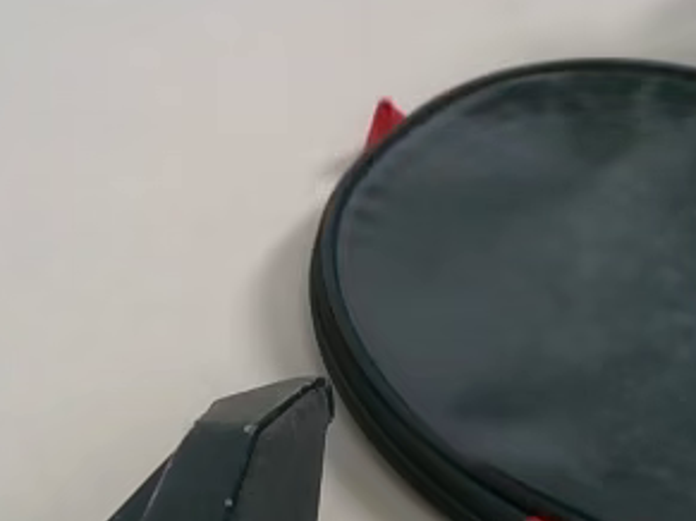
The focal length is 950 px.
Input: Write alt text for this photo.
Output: A dark gripper tip beside a round, dark, flat object with a bit of red at its edge, on a pale surface.
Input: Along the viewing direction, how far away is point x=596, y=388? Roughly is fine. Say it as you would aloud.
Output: One hundred ninety-six millimetres
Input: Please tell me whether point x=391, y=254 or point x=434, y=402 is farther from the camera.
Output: Point x=391, y=254
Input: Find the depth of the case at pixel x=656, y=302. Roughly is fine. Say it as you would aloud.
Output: Two hundred eighteen millimetres
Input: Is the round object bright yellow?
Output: No, the round object is dark grey or black.
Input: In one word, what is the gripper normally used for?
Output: Grasping
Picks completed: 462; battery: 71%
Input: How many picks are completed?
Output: 462 picks
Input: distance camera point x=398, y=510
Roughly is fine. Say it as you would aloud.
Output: One hundred ninety-five millimetres
